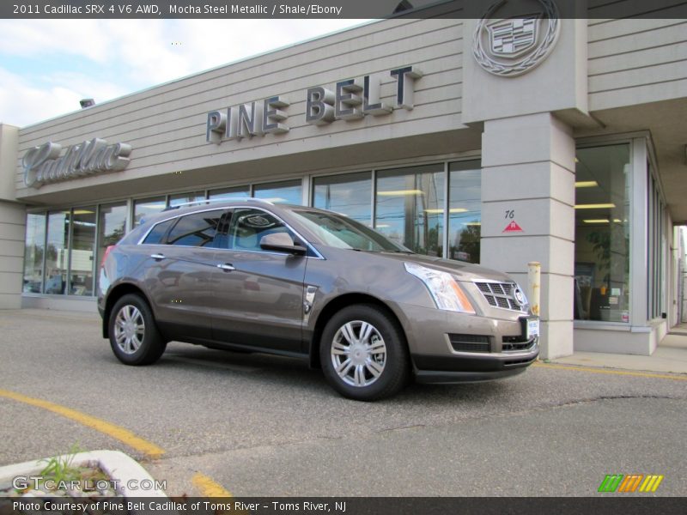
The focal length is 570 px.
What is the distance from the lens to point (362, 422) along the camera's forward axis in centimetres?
414

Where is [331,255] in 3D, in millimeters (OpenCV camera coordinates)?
(-102, -19, 5020)

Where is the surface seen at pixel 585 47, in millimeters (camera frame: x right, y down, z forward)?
(3292, -2860, 7762)

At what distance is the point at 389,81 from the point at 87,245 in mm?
12234

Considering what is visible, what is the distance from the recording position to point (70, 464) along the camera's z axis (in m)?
2.78

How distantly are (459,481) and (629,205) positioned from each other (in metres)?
7.07

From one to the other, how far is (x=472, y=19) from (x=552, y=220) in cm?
319

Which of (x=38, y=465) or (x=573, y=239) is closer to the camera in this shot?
(x=38, y=465)

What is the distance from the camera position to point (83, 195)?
16.8 meters

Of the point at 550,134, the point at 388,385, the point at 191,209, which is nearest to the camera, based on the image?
the point at 388,385

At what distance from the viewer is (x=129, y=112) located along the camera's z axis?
14523 mm

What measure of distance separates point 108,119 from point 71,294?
601cm

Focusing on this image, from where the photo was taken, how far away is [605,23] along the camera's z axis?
773 cm

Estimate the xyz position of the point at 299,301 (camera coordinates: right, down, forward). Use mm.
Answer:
(-392, 392, 5051)

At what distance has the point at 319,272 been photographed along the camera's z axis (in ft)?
16.4

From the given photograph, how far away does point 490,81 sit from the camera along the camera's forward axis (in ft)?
26.9

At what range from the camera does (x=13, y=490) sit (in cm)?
248

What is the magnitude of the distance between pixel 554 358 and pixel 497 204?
2242 mm

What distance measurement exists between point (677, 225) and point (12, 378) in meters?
20.7

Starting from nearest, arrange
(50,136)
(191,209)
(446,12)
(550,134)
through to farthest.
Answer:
1. (191,209)
2. (550,134)
3. (446,12)
4. (50,136)

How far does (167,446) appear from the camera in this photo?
350 centimetres

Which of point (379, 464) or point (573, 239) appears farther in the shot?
point (573, 239)

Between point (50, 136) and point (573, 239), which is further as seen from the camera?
point (50, 136)
